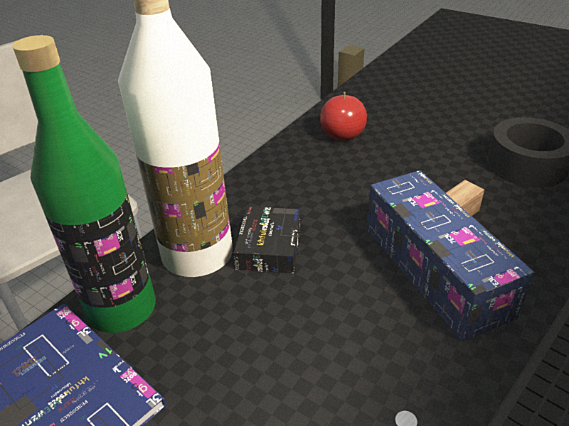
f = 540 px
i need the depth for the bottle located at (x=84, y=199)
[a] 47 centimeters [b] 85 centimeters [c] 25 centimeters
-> a
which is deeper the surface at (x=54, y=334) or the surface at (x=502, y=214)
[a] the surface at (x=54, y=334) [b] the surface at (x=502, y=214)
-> b
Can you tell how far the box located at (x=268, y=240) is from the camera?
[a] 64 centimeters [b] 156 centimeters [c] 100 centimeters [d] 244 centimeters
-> a
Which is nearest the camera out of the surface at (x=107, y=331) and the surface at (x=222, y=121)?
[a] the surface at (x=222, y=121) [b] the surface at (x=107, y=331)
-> b
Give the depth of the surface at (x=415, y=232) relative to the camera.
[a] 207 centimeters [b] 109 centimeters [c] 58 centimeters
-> c
